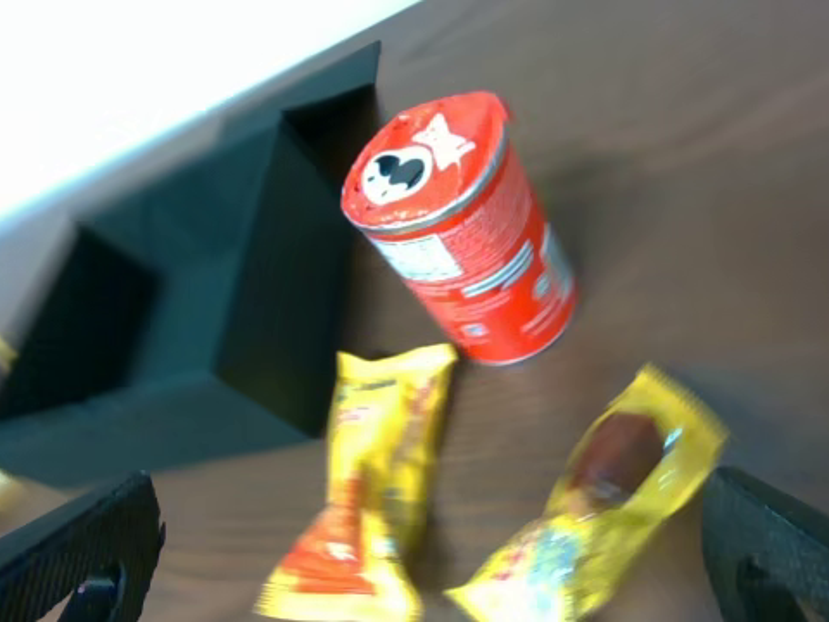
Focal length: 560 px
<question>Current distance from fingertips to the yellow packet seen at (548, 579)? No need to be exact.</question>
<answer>Something like 0.10 meters.</answer>
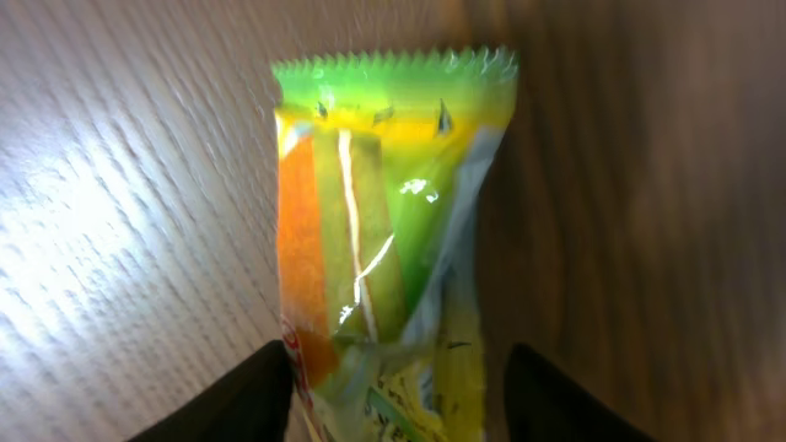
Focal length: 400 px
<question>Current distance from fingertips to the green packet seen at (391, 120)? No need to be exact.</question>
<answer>Something like 0.06 meters.</answer>
